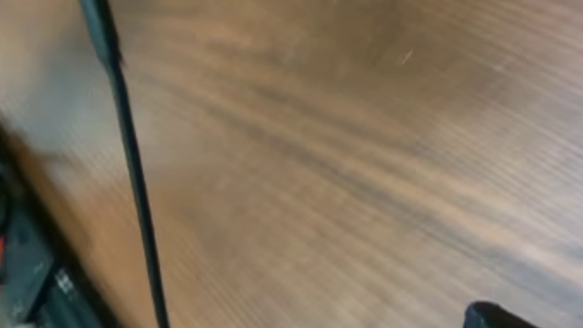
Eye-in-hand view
How far back from the lens is point (496, 2)?
Its depth is about 255 mm.

Camera-to-point (449, 315) range?
Roughly 252 mm from the viewpoint.

Need depth of point (392, 165) from the camera.
The depth is 272 mm.

How far from the camera would you say point (458, 103) is?
That's 259 mm.

What is the distance between the camera and point (217, 36)?
Maybe 346 mm.

What's the depth of point (289, 107) in this frame?
It's 309 mm away.

What distance separates point (217, 36) from point (449, 315)?
Somewhere around 204 mm.

How far is point (444, 234) from me, looking through this camera?
256 mm or so.

